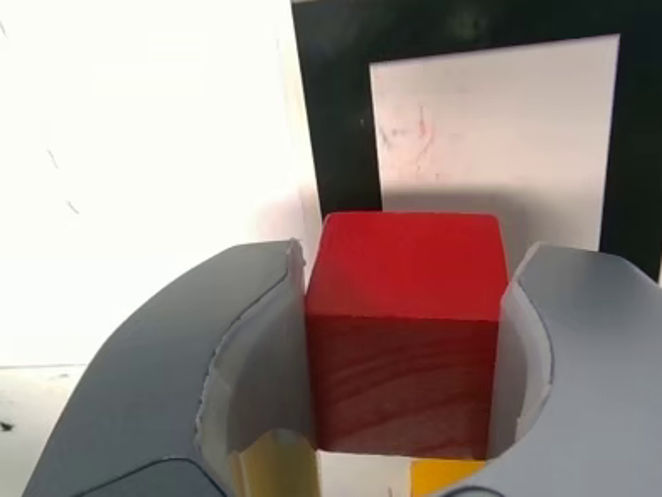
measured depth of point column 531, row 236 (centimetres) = 19.5
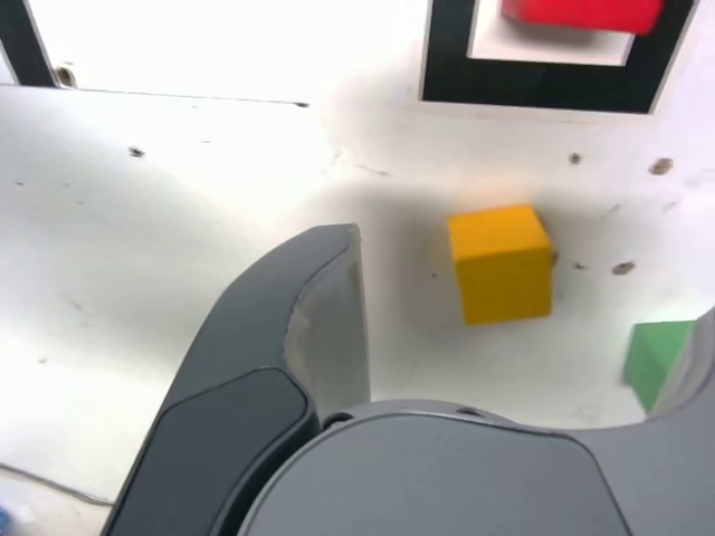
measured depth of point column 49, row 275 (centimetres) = 27.2
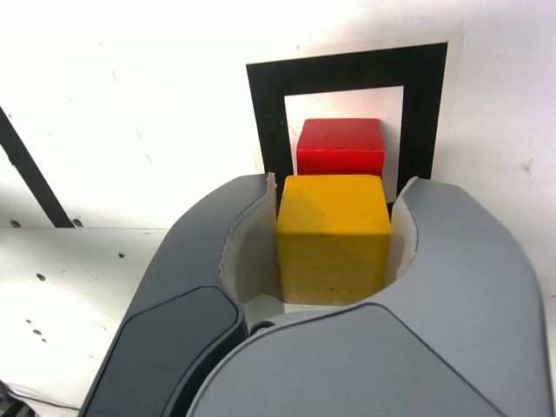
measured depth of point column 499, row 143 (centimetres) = 17.6
